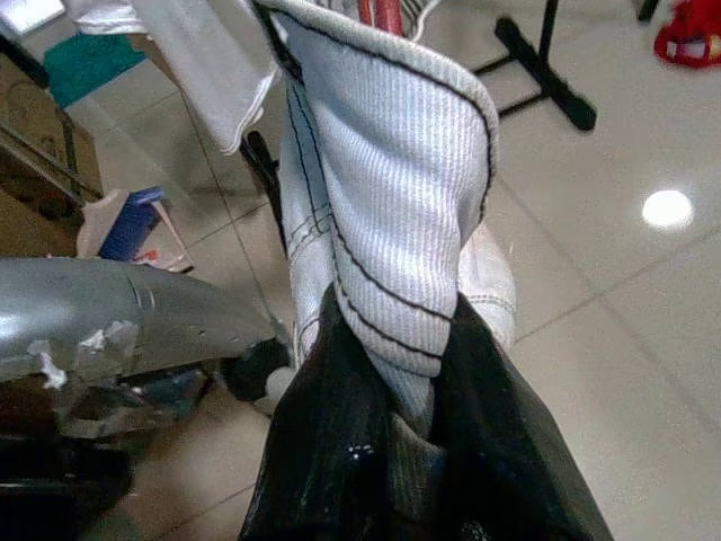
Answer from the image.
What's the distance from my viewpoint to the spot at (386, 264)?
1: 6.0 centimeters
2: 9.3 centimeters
1: 6.0 centimeters
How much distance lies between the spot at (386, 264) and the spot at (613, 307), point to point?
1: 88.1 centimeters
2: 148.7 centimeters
1: 88.1 centimeters
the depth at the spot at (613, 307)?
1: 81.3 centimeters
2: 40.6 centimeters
1: 81.3 centimeters
